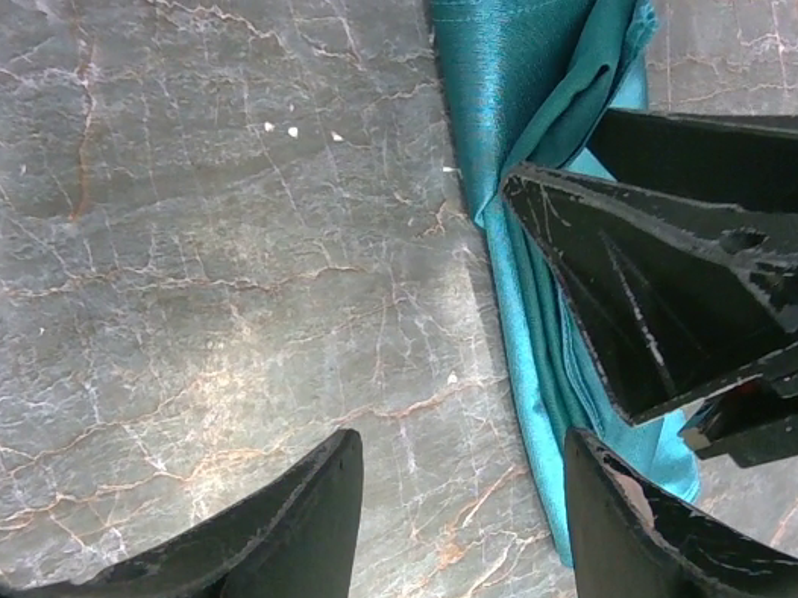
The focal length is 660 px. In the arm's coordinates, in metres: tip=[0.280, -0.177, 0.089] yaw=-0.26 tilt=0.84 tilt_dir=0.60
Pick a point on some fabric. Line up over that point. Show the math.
Fabric: pixel (540, 55)
Spot straight below the gripper: (313, 363)
Gap right in the picture: about 0.075 m
Gap up in the picture: about 0.095 m
Picture right, in the arm's axes = (cos(yaw), sin(yaw)) = (cos(-0.26), sin(-0.26)) = (0.966, -0.257)
Picture up, in the arm's axes = (-sin(yaw), cos(yaw)) = (0.257, 0.966)
Move = gap right * picture right + gap up * picture up = 0.075 * (0.966, -0.257) + 0.095 * (0.257, 0.966) = (0.097, 0.072) m
Target = tip + move = (0.280, -0.177) + (0.097, 0.072) = (0.377, -0.105) m
Length of the move = sqrt(0.097^2 + 0.072^2) = 0.121 m
Lined up to begin with (within 0.02 m)? 0.121 >= 0.02, so no
